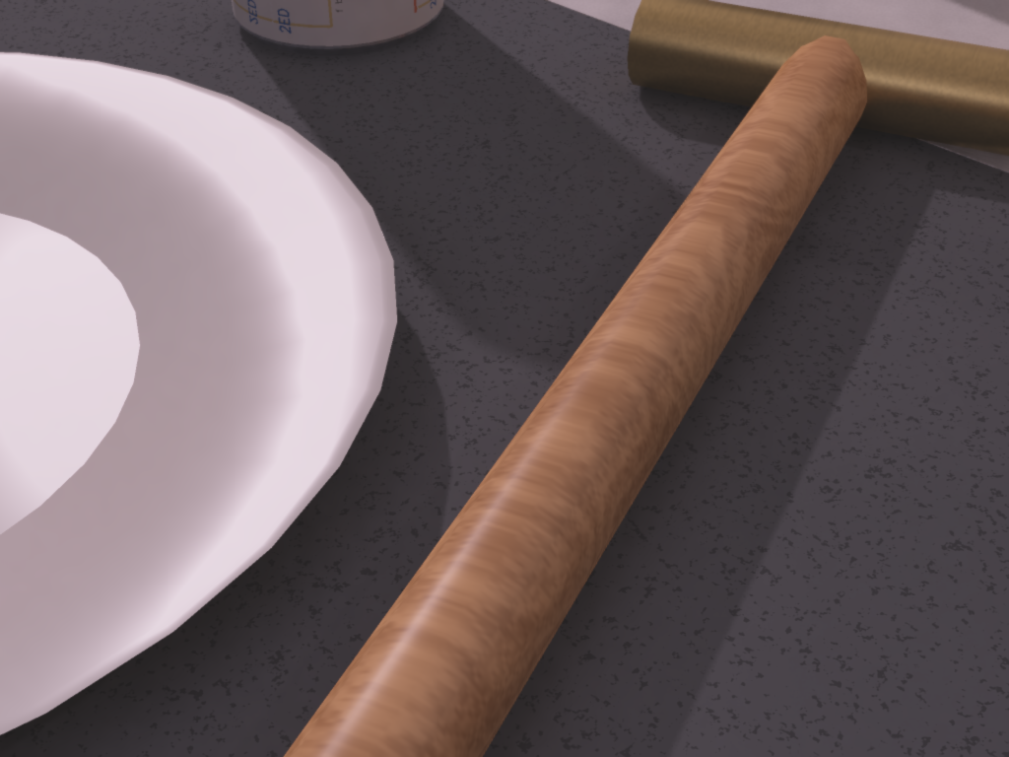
### How far is it from the surface at 370,313 over to the surface at 49,126 in cm? Reply in plain English.
It comes to 13.2 cm.

### How far is it from the surface at 266,136 over to the surface at 358,390 in cm? Reply in plain English.
It comes to 11.0 cm.

### How far is it from the surface at 204,132 over to the surface at 242,370 in cm? Reply in plain English.
It comes to 9.8 cm.

